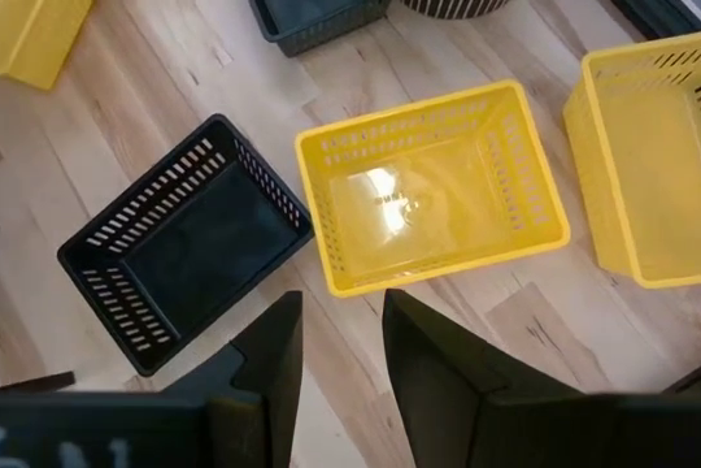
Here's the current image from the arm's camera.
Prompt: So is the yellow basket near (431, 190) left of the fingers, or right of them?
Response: right

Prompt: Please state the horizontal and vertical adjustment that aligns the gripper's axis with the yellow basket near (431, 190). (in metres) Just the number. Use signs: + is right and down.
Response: [0.086, 0.025]

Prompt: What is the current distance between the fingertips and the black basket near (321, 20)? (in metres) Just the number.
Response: 0.272

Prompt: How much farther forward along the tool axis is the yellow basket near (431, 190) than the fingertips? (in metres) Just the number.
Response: 0.224

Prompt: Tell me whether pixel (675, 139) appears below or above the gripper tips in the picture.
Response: above

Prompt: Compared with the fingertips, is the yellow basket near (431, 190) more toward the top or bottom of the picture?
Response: top

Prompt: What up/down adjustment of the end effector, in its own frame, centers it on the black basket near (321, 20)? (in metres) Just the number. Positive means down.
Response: -0.097

